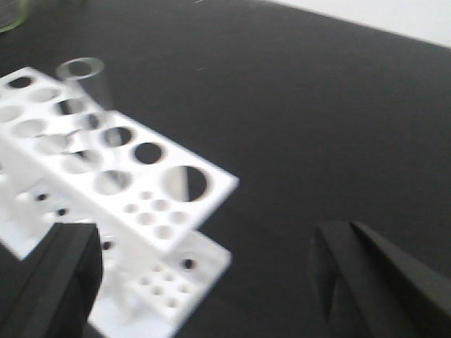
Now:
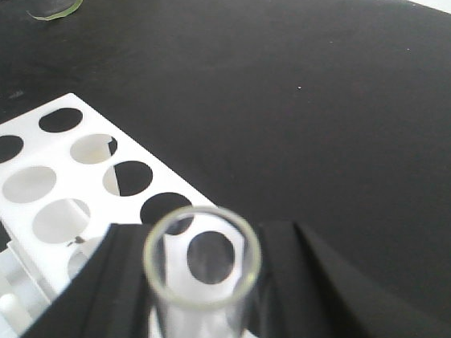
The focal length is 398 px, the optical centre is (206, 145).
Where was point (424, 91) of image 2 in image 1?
[287, 65]
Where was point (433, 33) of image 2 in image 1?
[300, 26]
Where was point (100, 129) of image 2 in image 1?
[48, 86]
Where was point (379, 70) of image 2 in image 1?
[257, 53]
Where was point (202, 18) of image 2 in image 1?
[126, 25]
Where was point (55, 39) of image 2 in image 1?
[4, 47]
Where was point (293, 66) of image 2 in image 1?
[196, 55]
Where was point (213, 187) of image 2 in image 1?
hidden
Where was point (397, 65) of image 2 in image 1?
[271, 49]
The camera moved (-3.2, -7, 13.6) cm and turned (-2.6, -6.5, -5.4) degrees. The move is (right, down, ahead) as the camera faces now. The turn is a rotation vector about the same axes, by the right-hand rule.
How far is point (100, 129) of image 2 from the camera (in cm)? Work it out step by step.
Match in image 1: (48, 86)
Lens distortion: small
Corrected for the turn = (48, 86) rotated by (2.6, 6.5, 5.4) degrees = (104, 58)
Shift in y = 58 − 129 = -71 px
Pixels from centre = 58 − 145 = -87 px
Depth = (focal length × move down − pixels from centre × move ahead) ÷ shift = (398 × (-7) − (-87) × 13.6) ÷ (-71) = (-2786 − (-1183.2)) ÷ (-71) = -1602.8 ÷ (-71) = 22.6 cm
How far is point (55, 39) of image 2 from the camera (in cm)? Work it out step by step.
Match in image 1: (4, 47)
Lens distortion: small
Corrected for the turn = (4, 47) rotated by (2.6, 6.5, 5.4) degrees = (66, 17)
Shift in y = 17 − 39 = -22 px
Pixels from centre = 17 − 145 = -128 px
Depth = (focal length × move down − pixels from centre × move ahead) ÷ shift = (398 × (-7) − (-128) × 13.6) ÷ (-22) = (-2786 − (-1740.8)) ÷ (-22) = -1045.2 ÷ (-22) = 47.5 cm
